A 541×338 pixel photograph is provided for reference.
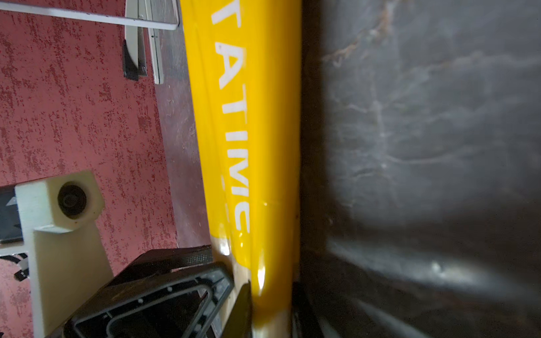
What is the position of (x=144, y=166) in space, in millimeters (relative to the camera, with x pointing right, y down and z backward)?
(-349, -8, -615)

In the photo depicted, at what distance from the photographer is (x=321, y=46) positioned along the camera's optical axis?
0.240ft

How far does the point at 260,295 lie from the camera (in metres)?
0.078

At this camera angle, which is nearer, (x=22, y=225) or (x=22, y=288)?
(x=22, y=225)

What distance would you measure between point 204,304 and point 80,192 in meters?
0.105

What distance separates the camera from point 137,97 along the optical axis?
59.4 cm

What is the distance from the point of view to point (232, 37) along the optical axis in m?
0.075

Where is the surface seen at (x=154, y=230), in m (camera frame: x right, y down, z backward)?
(-0.338, 0.167, -0.643)

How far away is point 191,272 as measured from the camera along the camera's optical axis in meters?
0.122

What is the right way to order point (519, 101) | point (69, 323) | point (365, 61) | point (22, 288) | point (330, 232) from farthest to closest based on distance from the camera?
point (22, 288) → point (69, 323) → point (330, 232) → point (365, 61) → point (519, 101)

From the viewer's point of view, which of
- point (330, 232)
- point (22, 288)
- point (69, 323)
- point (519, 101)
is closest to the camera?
point (519, 101)

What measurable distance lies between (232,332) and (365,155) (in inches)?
2.51

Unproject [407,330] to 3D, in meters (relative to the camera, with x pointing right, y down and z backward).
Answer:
(0.038, 0.042, -0.063)

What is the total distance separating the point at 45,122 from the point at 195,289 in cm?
63.1

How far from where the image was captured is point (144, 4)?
1.296 ft

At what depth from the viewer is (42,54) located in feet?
1.615

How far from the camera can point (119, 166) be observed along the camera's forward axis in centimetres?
58.4

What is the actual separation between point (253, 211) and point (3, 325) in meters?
0.802

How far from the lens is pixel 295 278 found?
9.1 cm

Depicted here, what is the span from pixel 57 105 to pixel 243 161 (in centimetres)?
66.2

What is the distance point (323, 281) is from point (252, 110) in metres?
0.069

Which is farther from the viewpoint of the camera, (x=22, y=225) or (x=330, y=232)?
(x=22, y=225)

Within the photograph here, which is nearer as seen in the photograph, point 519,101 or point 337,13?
point 519,101
